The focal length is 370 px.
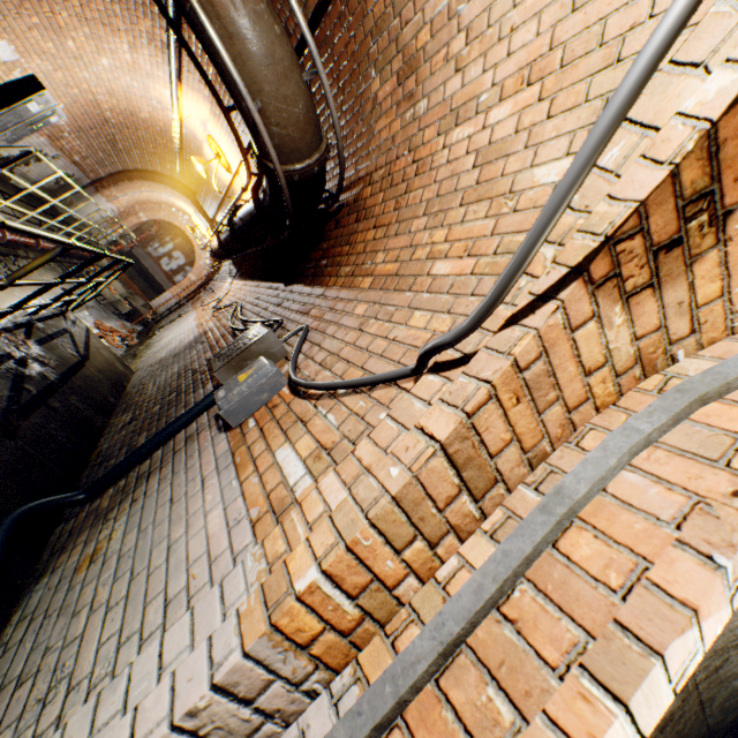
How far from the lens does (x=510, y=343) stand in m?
0.95

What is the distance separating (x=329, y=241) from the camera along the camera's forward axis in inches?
133

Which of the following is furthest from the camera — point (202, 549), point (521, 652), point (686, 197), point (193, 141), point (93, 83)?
point (193, 141)

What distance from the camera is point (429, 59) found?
2154 mm

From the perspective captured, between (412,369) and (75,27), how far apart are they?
24.8 ft

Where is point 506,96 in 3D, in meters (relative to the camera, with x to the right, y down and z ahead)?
(0.62, -1.22, 1.65)

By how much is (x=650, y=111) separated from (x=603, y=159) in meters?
0.14

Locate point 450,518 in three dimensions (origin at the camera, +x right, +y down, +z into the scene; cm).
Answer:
(21, 38, 94)

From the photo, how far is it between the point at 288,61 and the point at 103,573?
2831mm

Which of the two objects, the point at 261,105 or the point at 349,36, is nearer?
the point at 261,105

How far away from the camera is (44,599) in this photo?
1763mm

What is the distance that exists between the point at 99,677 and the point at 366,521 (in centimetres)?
111

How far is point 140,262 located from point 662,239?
1434 inches

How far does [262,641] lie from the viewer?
30.4 inches

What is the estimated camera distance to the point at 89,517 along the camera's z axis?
7.47 feet

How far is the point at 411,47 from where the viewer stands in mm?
2289

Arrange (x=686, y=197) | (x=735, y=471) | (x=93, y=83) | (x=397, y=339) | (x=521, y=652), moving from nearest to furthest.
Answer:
(x=521, y=652) < (x=735, y=471) < (x=686, y=197) < (x=397, y=339) < (x=93, y=83)

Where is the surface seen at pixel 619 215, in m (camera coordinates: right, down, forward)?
(0.61, -0.38, 0.90)

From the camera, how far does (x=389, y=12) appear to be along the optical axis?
2393 millimetres

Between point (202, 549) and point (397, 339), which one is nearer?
point (202, 549)

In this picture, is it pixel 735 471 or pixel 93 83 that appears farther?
pixel 93 83

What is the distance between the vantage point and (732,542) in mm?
701

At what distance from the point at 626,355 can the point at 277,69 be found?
7.66ft
